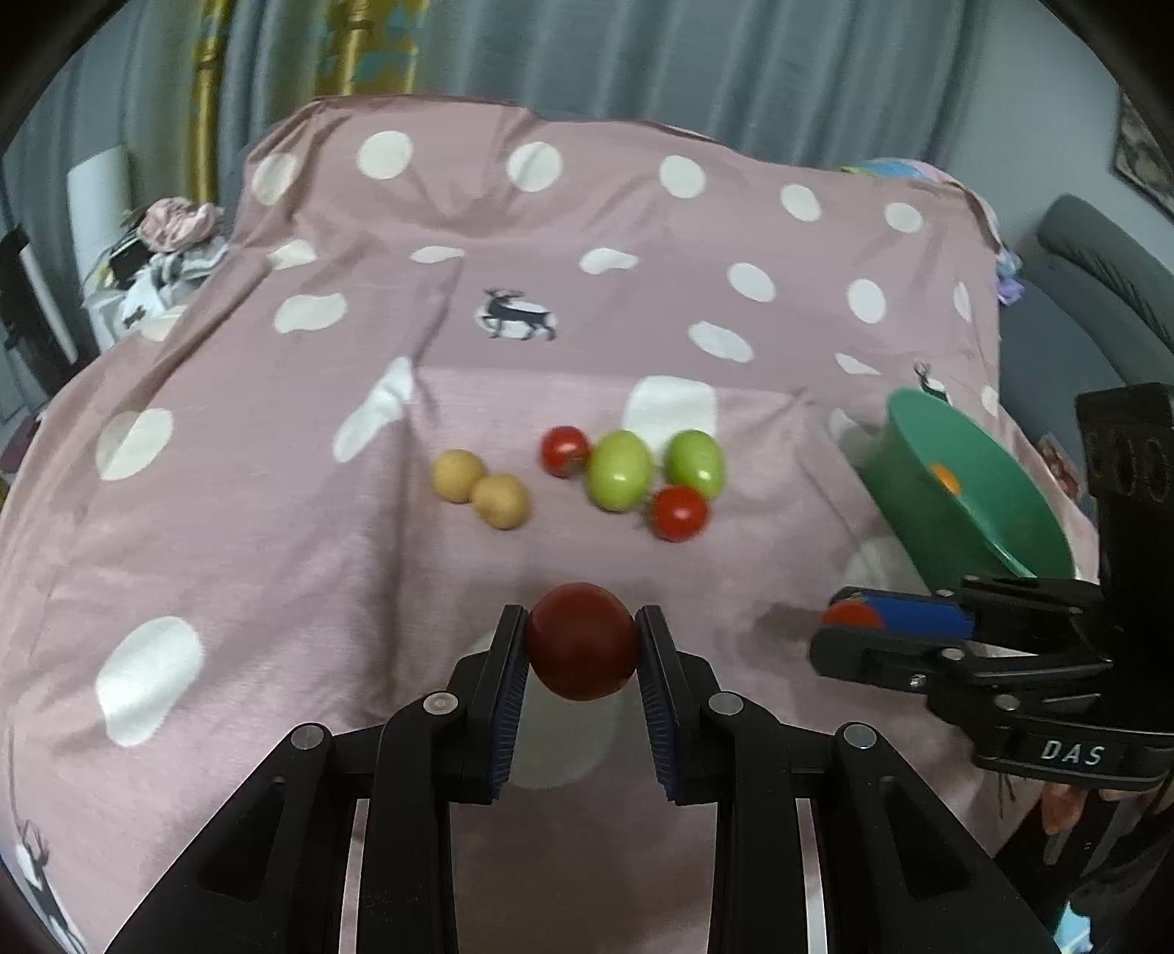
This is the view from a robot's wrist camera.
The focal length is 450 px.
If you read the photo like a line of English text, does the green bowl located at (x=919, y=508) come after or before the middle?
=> After.
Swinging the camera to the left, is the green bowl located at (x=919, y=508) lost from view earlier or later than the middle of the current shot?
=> Earlier.
